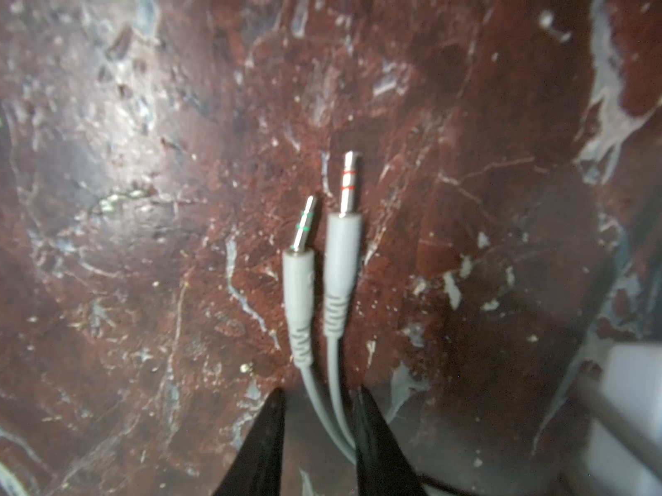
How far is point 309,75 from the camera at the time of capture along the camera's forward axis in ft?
0.21

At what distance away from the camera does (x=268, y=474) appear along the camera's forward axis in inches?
2.58

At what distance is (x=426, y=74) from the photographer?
2.64 inches

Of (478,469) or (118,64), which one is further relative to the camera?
(478,469)

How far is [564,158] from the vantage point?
0.08 m

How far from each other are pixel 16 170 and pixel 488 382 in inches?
5.99

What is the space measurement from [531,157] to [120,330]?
0.13m

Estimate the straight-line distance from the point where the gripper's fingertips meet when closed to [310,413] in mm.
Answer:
8

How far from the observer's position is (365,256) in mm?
82

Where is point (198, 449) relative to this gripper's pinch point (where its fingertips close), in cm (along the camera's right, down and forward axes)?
(-4.3, 2.0, 0.6)

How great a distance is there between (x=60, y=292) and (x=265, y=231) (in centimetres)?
6.1

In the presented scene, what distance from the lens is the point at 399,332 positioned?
92 mm

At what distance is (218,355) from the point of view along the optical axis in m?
0.09

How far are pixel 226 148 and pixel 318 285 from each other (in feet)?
0.14

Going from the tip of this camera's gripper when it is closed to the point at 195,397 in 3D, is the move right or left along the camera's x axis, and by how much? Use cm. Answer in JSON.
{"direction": "left", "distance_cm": 4.0}

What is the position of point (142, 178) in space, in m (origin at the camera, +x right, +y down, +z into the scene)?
(-0.048, -0.017, 0.068)

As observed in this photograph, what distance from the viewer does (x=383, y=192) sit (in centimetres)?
7.6

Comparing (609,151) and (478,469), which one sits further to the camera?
(478,469)

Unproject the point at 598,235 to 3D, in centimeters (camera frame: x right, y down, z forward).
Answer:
(7.9, -0.4, 8.7)

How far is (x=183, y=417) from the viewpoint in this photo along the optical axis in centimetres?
9.5

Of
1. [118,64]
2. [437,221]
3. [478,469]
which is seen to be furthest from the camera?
[478,469]

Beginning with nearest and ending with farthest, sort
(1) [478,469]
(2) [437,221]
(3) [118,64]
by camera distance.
(3) [118,64], (2) [437,221], (1) [478,469]

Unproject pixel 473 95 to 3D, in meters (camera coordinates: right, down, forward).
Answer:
(0.035, -0.035, 0.070)

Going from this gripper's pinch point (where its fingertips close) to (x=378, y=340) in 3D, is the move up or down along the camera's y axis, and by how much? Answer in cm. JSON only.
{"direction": "up", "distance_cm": 2.1}

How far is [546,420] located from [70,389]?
17.0 cm

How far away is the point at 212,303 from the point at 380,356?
5.6 centimetres
